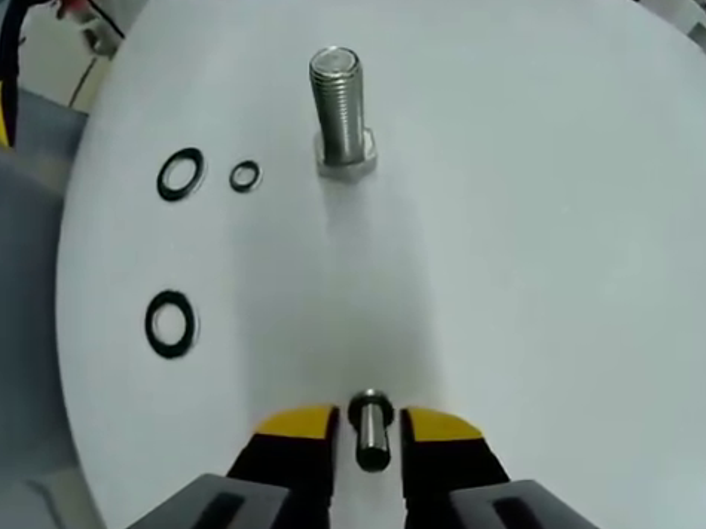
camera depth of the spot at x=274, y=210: 15.3 cm
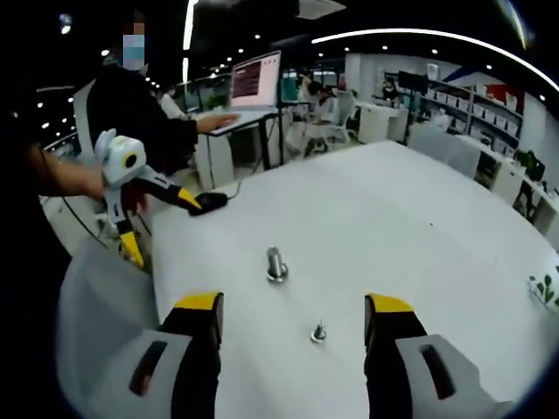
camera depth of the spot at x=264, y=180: 58.5 cm
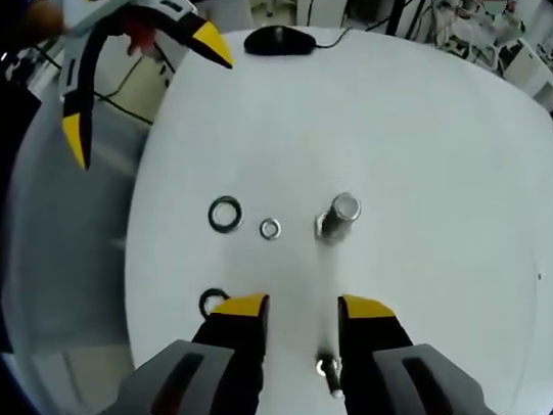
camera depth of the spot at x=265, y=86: 24.8 cm
